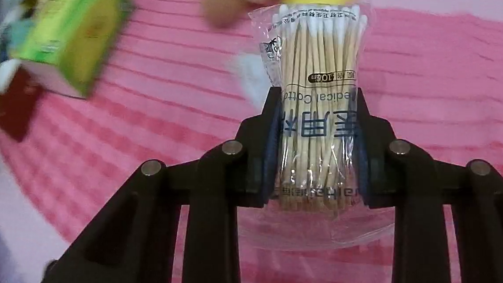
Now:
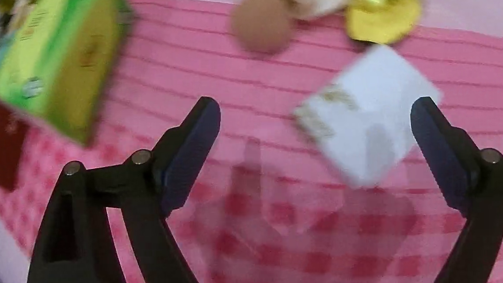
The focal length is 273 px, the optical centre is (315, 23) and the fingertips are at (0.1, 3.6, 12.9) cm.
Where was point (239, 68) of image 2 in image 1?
[206, 40]
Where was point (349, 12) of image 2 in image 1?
out of view
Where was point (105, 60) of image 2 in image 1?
[107, 37]
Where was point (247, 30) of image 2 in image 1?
[210, 11]
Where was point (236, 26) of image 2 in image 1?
[205, 10]
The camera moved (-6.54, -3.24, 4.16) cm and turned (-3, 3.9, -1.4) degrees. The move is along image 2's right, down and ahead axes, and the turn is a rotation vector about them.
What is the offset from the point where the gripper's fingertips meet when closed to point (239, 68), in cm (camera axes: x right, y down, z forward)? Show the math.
Match in image 1: (206, 40)
Lens distortion: too large to triangulate
Depth by eye ≈ 19.2 cm
Right of the camera ≈ -5.5 cm
Down from the camera ≈ 3.3 cm
From the fingertips = (right, down, depth) - fingertips = (-5.5, 3.3, 19.2) - (0.1, 3.6, 12.9) = (-5.6, -0.3, 6.3) cm
Between the fingers? no
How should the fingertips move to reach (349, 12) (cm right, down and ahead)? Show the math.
Match in image 1: out of view, so can't triangulate
Depth by eye ≈ 20.8 cm
Right of the camera = (x - centre x) · depth / focal length = (349 - 315) · 20.8 / 273 = 2.6 cm
Down from the camera = (y - centre y) · depth / focal length = (12 - 23) · 20.8 / 273 = -0.8 cm
From the fingertips = (right, down, depth) - fingertips = (2.6, -0.8, 20.8) - (0.1, 3.6, 12.9) = (2.5, -4.4, 7.9) cm
Between the fingers? no
